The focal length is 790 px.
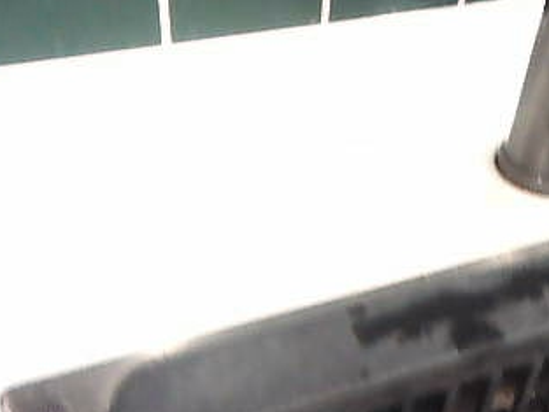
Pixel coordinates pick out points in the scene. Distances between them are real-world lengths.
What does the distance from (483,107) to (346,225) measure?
128 mm

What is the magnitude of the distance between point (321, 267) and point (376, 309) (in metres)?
0.036

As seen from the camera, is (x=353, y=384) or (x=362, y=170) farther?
(x=362, y=170)

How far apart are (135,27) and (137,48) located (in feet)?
0.033

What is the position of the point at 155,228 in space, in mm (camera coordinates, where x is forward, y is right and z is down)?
(350, -51, 10)

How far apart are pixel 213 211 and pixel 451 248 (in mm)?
107

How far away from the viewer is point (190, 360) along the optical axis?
0.288 m

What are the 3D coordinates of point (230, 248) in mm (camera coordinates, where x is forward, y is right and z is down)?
(341, -19, 18)

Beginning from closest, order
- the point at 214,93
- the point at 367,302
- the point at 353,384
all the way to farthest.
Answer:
the point at 353,384 → the point at 367,302 → the point at 214,93

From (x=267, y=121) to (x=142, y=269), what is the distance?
0.351 feet

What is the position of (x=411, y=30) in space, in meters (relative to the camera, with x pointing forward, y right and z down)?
(0.394, 0.068, -0.088)

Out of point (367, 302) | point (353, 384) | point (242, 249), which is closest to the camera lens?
point (353, 384)

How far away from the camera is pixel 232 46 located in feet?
1.213

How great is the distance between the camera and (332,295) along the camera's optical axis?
32.0cm

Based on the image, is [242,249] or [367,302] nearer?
[367,302]

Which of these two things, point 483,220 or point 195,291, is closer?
point 195,291

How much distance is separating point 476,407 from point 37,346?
0.566 feet

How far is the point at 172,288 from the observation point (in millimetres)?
323

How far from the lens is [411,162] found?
0.392 meters

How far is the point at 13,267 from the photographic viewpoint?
32.9 cm

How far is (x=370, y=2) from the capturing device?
0.385 meters

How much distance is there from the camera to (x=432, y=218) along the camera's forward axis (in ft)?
1.181

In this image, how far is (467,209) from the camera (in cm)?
36.5
